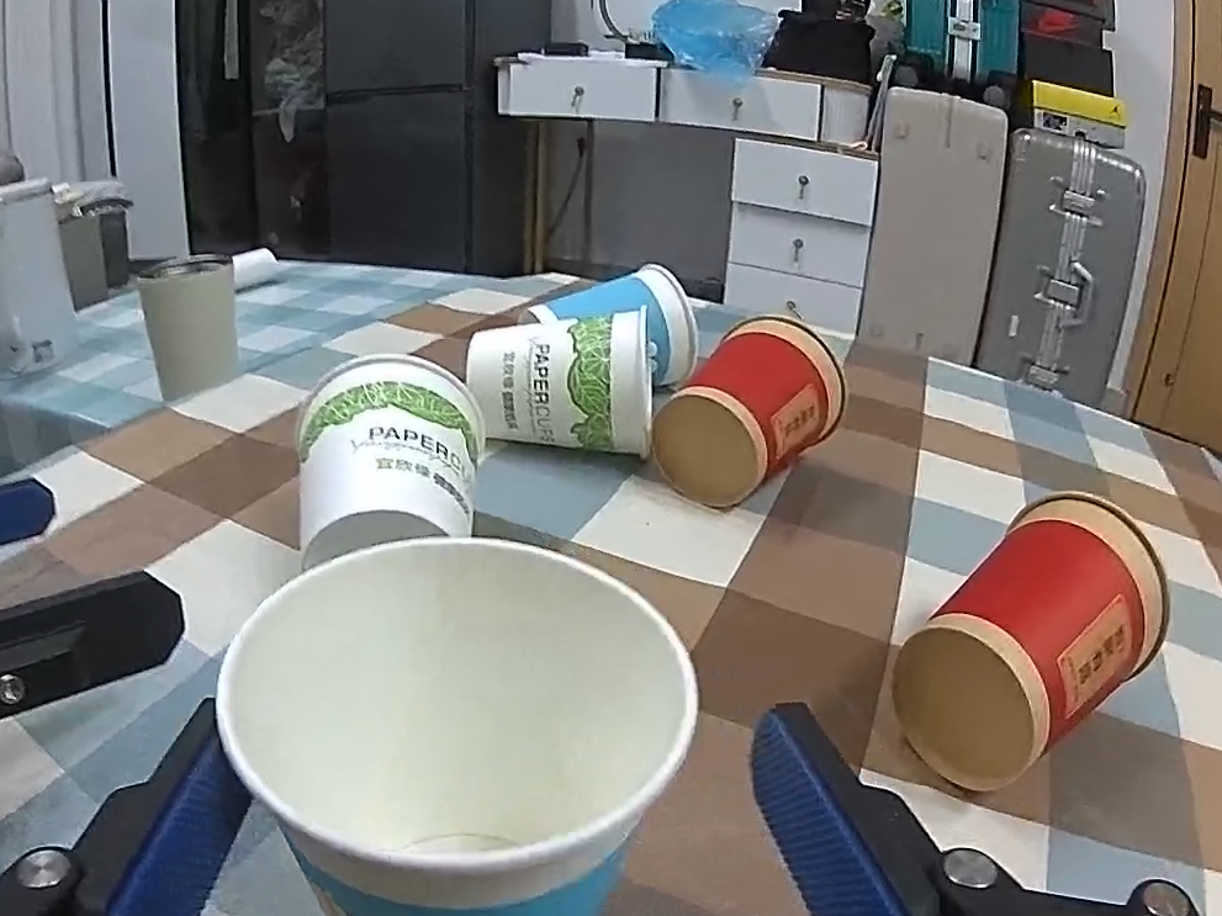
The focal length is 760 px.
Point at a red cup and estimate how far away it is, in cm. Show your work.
Location: (767, 395)
Opposite edges: (700, 367), (793, 459)
Size in pixels = sqrt((793 - 700)^2 + (459 - 367)^2) = 131 px
Actual size ≈ 5.9 cm
Depth = focal length * actual size / size in pixels = 760 * 5.9 / 131 = 34.2 cm
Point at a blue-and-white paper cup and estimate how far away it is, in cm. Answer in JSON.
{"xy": [459, 723], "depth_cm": 14.3}
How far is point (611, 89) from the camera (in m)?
1.739
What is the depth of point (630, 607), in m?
0.122
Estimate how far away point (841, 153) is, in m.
1.522
